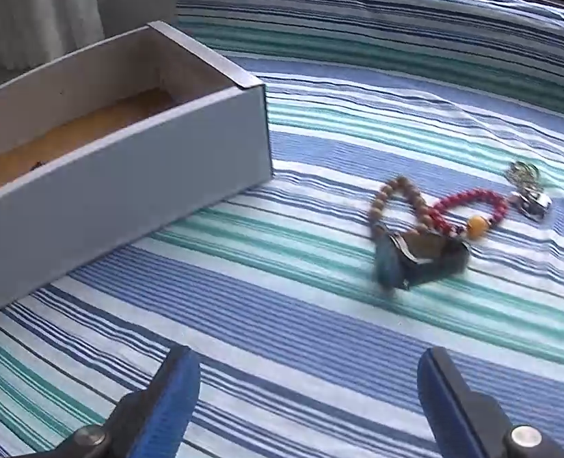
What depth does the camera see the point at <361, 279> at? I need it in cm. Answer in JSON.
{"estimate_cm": 30.9}
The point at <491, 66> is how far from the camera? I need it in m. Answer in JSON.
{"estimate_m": 0.511}
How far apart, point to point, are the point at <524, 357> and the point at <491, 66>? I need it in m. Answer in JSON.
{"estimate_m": 0.436}
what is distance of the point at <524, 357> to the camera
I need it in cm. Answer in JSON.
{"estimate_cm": 24.6}
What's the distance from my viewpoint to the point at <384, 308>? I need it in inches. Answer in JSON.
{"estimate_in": 11.4}
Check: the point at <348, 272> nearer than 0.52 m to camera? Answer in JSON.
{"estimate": true}
